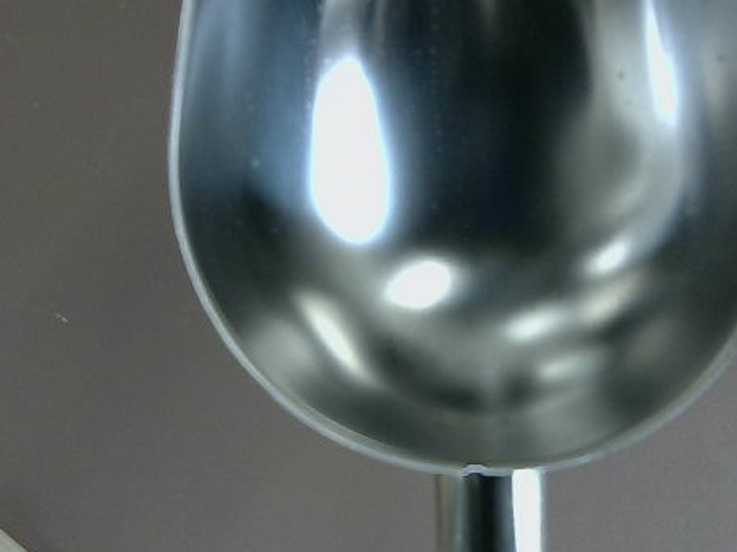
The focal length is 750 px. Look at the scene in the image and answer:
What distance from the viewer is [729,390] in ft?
1.071

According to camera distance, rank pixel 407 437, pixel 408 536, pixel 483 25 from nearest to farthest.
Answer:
pixel 407 437 → pixel 483 25 → pixel 408 536

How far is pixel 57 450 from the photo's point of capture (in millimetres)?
351

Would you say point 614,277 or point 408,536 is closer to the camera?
point 614,277

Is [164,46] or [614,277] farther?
[164,46]

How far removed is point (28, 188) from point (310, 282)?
248mm

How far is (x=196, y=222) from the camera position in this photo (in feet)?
0.483

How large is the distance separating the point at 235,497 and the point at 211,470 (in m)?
0.017

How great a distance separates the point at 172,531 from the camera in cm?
34.8

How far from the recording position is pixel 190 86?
153 mm

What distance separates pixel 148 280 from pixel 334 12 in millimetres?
222

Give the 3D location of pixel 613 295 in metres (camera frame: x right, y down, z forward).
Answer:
(0.050, 0.004, 0.150)

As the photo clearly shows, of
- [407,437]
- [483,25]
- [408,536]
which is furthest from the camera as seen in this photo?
[408,536]

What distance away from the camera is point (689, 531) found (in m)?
0.329

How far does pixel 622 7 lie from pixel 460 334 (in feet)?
0.257

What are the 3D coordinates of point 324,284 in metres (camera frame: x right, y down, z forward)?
(-0.009, 0.002, 0.150)

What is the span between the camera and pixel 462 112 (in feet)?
0.504

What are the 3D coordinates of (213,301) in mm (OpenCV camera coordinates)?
(-29, 5, 143)

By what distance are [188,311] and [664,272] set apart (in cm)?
24.4

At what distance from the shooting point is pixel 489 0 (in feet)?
0.499

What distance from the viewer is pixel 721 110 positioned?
0.159 metres

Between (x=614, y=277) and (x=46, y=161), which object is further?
(x=46, y=161)

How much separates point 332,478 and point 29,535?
14.0 centimetres
